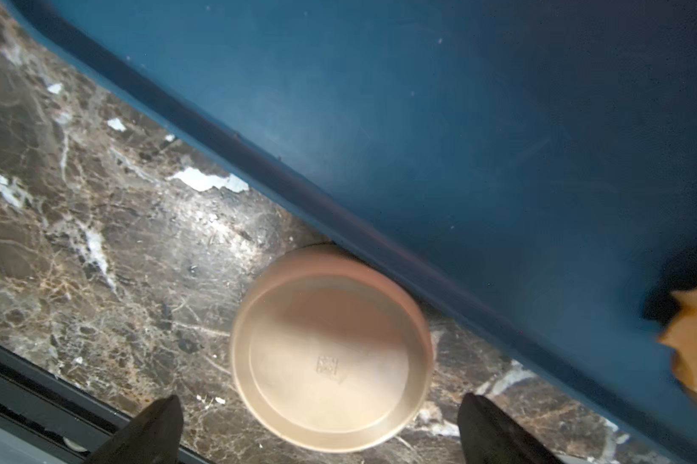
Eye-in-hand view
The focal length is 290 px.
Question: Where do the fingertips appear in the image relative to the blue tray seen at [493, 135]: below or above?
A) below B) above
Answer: A

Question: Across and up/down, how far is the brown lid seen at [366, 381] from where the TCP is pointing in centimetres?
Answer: right 1.8cm, then up 0.2cm

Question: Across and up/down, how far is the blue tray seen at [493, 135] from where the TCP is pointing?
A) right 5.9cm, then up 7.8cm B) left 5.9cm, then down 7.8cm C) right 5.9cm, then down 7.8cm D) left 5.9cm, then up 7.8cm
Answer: A

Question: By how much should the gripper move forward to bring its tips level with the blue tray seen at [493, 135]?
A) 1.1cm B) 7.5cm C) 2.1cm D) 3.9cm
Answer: D

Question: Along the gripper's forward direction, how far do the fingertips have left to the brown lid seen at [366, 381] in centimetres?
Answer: 1.1cm

